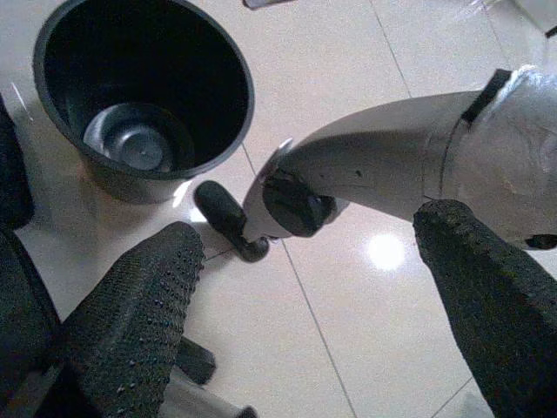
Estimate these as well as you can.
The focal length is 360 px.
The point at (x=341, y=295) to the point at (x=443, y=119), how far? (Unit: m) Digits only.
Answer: 0.606
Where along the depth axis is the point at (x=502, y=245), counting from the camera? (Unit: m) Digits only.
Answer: 0.075
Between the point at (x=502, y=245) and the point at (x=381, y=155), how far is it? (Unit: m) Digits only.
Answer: 0.170
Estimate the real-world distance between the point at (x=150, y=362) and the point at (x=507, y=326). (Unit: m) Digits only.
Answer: 0.069
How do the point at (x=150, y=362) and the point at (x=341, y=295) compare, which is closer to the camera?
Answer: point at (x=150, y=362)
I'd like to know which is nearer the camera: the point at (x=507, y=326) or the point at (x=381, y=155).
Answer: point at (x=507, y=326)
